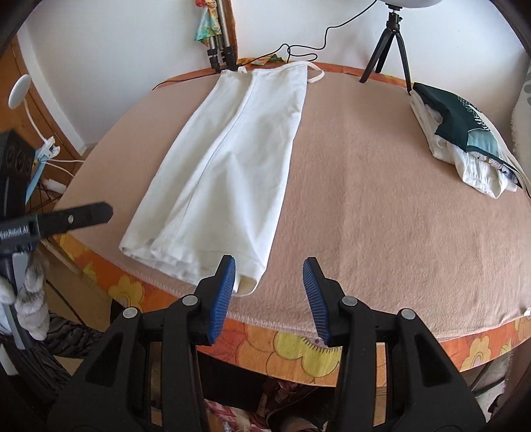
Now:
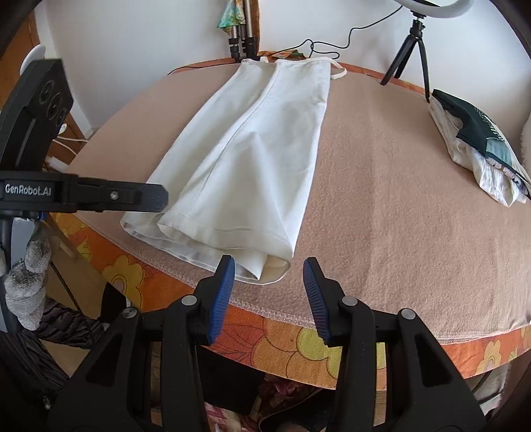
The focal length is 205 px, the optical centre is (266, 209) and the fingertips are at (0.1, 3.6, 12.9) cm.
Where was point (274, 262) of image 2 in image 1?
[247, 278]
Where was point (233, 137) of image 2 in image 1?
[211, 159]
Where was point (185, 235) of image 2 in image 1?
[172, 257]
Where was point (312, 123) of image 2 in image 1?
[284, 137]
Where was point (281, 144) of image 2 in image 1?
[255, 162]
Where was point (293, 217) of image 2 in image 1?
[264, 237]
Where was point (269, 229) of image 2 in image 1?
[240, 251]
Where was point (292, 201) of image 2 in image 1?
[263, 221]
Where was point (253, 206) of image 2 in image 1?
[227, 229]
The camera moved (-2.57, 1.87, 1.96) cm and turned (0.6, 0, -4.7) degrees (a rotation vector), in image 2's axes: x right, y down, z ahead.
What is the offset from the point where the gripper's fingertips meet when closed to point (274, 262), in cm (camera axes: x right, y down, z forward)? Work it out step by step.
Match in image 1: (247, 278)
Lens distortion: small
With the camera's turn undone = (247, 278) rotated by (-0.6, 0, 4.7) degrees = (241, 279)
Disparity in x = 241 - 274 = -33 px
Pixels from centre = 241 - 266 = -25 px
Depth = (focal length · move right - pixels from centre · move ahead) / disparity = (205 · (-2.57) - (-25) · 1.96) / (-33) = (-526.85 - (-49)) / (-33) = -477.85 / (-33) = 14.5 cm
Right of the camera = (x - centre x) · depth / focal length = (274 - 266) · 14.5 / 205 = 0.6 cm
Down from the camera = (y - centre y) · depth / focal length = (262 - 209) · 14.5 / 205 = 3.7 cm
Offset = (right, down, depth) - fingertips = (0.6, 3.7, 14.5) - (0.1, 3.6, 12.9) = (0.5, 0.1, 1.6) cm
Is that point where the fingertips would close? maybe
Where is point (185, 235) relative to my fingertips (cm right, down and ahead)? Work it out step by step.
Match in image 1: (172, 257)
Lens distortion: too large to triangulate
Depth by eye ≈ 14.8 cm
Right of the camera ≈ -6.3 cm
Down from the camera ≈ 2.0 cm
Offset = (right, down, depth) - fingertips = (-6.3, 2.0, 14.8) - (0.1, 3.6, 12.9) = (-6.4, -1.6, 1.9) cm
Is that point where the fingertips would close? no
